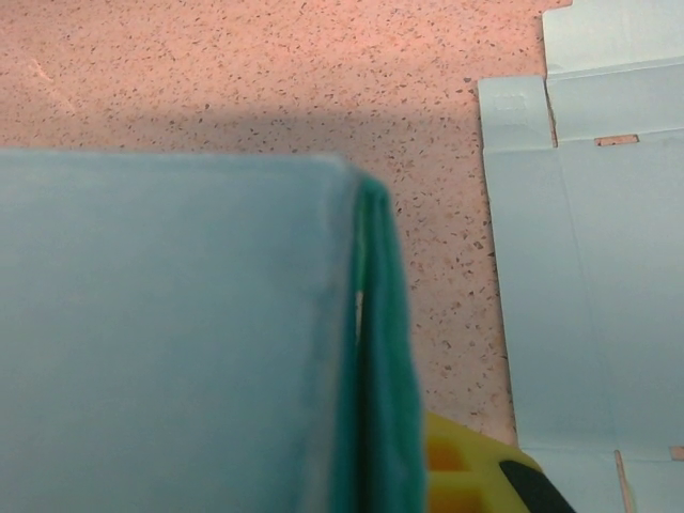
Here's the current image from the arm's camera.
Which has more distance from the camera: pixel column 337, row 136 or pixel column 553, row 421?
pixel column 337, row 136
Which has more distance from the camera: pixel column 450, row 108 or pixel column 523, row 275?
pixel column 450, row 108
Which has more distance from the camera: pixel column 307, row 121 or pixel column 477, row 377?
pixel column 307, row 121
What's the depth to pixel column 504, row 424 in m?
0.177 metres
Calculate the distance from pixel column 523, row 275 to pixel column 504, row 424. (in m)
0.068 metres
